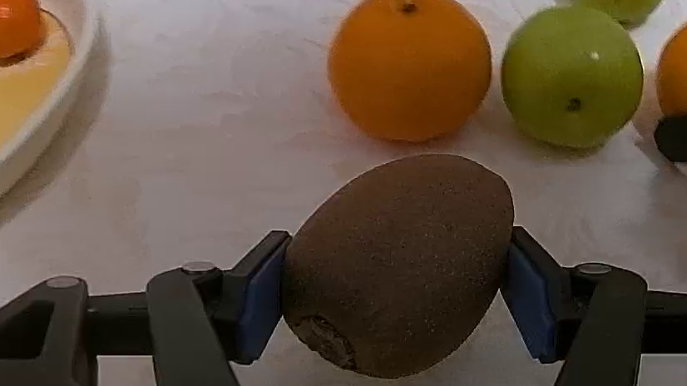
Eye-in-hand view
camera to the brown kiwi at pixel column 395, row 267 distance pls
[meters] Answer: The depth of the brown kiwi at pixel column 395, row 267 is 0.124 meters.
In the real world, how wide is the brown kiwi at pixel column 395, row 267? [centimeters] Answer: The span of the brown kiwi at pixel column 395, row 267 from edge to edge is 4.4 centimeters.
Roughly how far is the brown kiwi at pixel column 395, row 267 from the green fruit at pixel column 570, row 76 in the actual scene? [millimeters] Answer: The segment joining the brown kiwi at pixel column 395, row 267 and the green fruit at pixel column 570, row 76 has a length of 113 millimeters.
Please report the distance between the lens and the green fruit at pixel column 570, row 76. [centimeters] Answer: Looking through the camera, the green fruit at pixel column 570, row 76 is about 20.9 centimeters away.
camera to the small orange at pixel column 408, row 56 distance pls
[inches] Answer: Along the camera's viewing axis, the small orange at pixel column 408, row 56 is 8.3 inches out.
